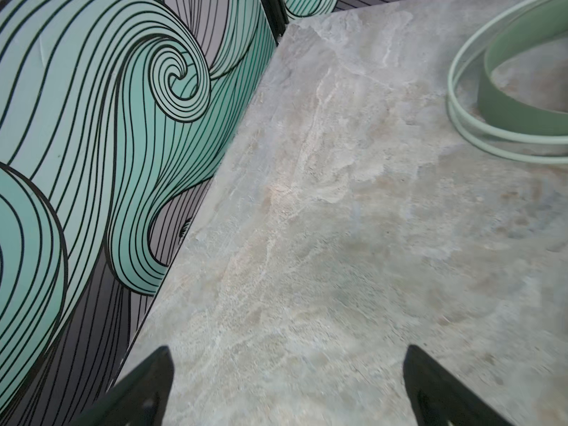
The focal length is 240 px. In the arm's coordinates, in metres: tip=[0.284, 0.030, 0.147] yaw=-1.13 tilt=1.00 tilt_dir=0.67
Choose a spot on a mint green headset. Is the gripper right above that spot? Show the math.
Mint green headset: at (541, 20)
Where the gripper would land: (338, 356)
Error right in the image ≈ 0.240 m
Error up in the image ≈ 0.274 m
Image right, in the arm's axes = (cos(yaw), sin(yaw)) = (cos(-1.13), sin(-1.13)) = (0.427, -0.904)
Image up, in the arm's axes = (-sin(yaw), cos(yaw)) = (0.904, 0.427)
Move = error right × image right + error up × image up = 0.240 × (0.427, -0.904) + 0.274 × (0.904, 0.427) = (0.350, -0.100) m
Target = tip + move = (0.284, 0.030) + (0.350, -0.100) = (0.634, -0.070) m
Length of the move = √(0.350² + (-0.100)²) = 0.364 m
Lined up (within 0.02 m)? 0.364 ≥ 0.02, so no
